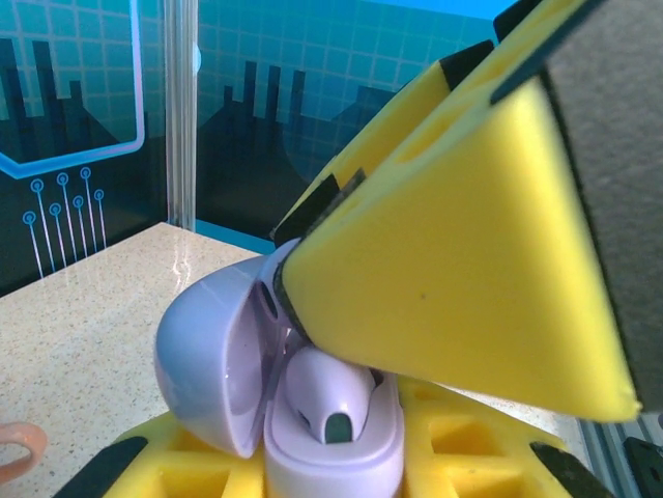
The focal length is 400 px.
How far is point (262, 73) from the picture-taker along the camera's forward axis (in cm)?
65.0

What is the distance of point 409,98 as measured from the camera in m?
0.099

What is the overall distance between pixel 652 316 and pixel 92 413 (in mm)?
454

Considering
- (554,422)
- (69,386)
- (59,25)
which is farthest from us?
(59,25)

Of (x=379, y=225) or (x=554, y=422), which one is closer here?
(x=379, y=225)

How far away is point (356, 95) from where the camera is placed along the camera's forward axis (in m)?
0.616

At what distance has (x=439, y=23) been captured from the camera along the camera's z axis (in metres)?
0.544

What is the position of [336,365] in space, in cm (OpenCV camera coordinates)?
(0.1, 1.8, 6.1)

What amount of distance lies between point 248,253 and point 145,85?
31.5cm

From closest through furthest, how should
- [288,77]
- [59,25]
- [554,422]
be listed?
[554,422] < [59,25] < [288,77]

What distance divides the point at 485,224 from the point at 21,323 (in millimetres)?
581

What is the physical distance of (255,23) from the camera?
62.3 centimetres

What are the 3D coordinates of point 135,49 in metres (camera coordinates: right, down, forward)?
(-0.296, -0.300, 0.603)

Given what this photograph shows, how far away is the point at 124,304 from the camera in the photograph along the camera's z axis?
528 mm

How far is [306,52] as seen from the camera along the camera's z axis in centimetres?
61.6

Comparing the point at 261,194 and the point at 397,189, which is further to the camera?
the point at 261,194

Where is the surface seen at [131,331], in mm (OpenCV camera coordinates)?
(-243, 101, 486)

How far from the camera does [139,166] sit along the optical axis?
0.677 metres

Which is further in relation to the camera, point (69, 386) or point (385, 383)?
point (69, 386)

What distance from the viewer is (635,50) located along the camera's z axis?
33 millimetres

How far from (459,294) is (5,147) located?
59.8 cm

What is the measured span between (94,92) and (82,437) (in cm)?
45.1
